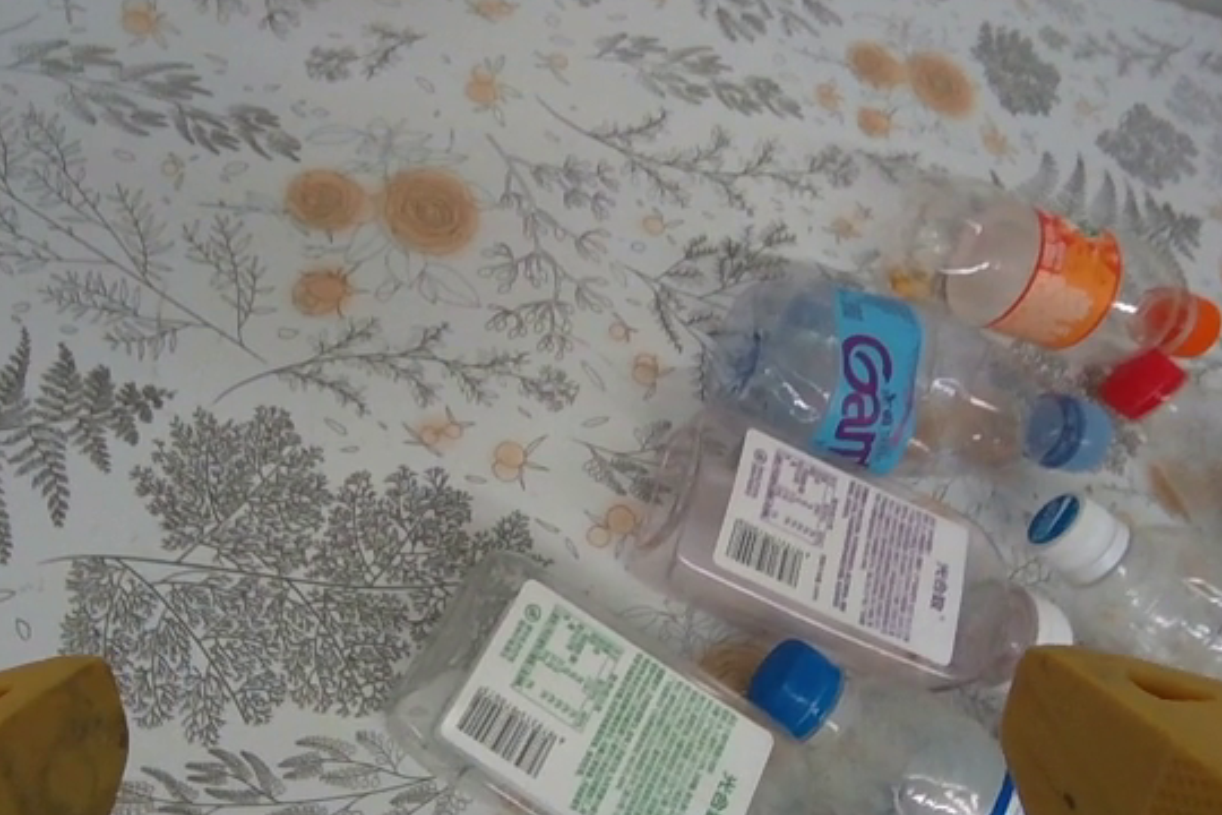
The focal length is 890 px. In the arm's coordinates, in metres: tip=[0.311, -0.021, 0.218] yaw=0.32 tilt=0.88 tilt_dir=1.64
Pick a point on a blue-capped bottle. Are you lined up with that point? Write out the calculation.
Blue-capped bottle: at (899, 761)
Spot straight below the gripper: (377, 724)
Error right in the image ≈ 0.165 m
Error up in the image ≈ -0.013 m
Image right, in the arm's axes = (cos(yaw), sin(yaw)) = (cos(0.32), sin(0.32)) = (0.949, 0.315)
Image up, in the arm's axes = (-sin(yaw), cos(yaw)) = (-0.315, 0.949)
Move = error right × image right + error up × image up = 0.165 × (0.949, 0.315) + (-0.013) × (-0.315, 0.949) = (0.161, 0.040) m
Target = tip + move = (0.311, -0.021) + (0.161, 0.040) = (0.472, 0.019) m
Distance to move = √(0.161² + 0.040²) = 0.166 m
Lined up (within 0.02 m)? 0.166 ≥ 0.02, so no
